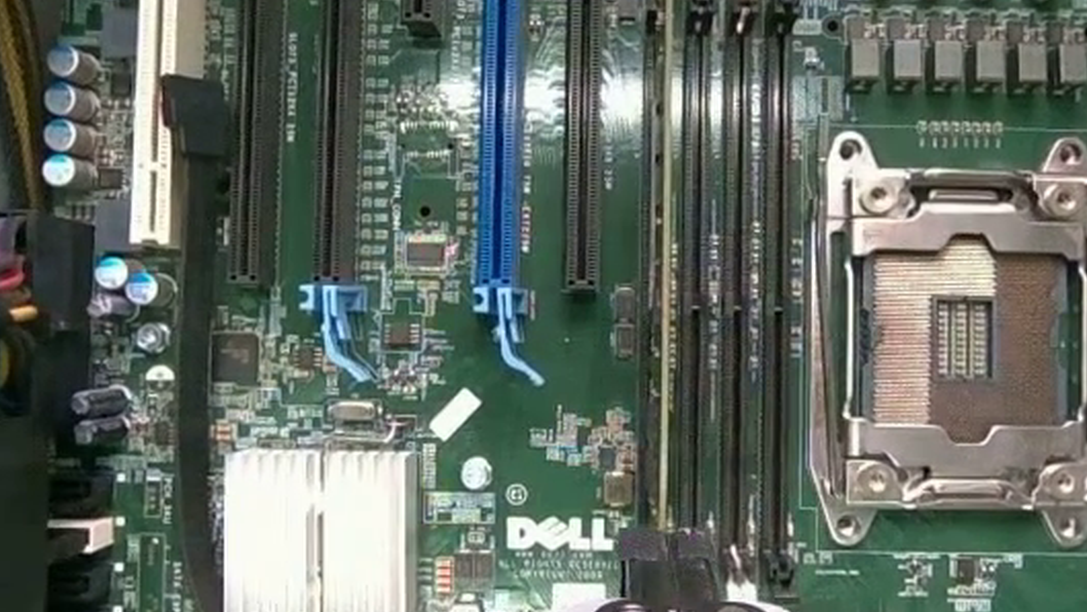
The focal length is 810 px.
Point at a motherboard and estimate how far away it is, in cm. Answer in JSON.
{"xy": [670, 138], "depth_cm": 20.0}
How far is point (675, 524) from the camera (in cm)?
19.8
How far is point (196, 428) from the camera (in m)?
0.197
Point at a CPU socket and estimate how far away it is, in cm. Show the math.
Position in the image: (958, 282)
Endpoints: (964, 171), (964, 508)
Apparent size = 508 - 171 = 337 px
Actual size ≈ 8.3 cm
Distance from the camera = focal length * actual size / apparent size = 810 * 8.3 / 337 = 19.9 cm
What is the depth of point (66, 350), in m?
0.191
